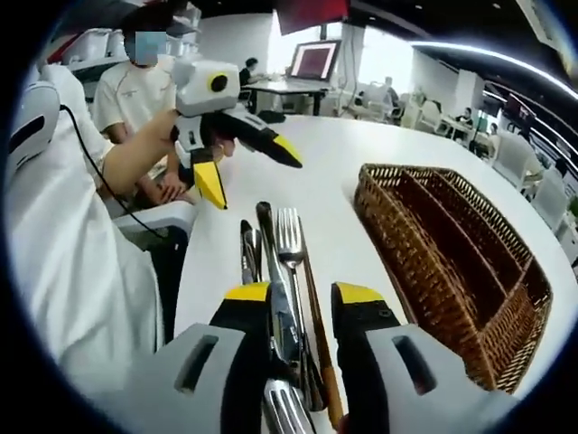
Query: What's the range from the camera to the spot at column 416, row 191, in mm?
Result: 241 mm
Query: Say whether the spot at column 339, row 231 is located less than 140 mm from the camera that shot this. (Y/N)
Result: N
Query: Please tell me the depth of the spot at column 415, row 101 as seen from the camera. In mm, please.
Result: 2673 mm
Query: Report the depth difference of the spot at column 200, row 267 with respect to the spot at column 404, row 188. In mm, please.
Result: -106 mm
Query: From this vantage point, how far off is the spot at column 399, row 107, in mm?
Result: 2972 mm
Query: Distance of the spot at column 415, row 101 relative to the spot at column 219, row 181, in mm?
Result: 3806 mm
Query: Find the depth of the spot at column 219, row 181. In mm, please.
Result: 152 mm
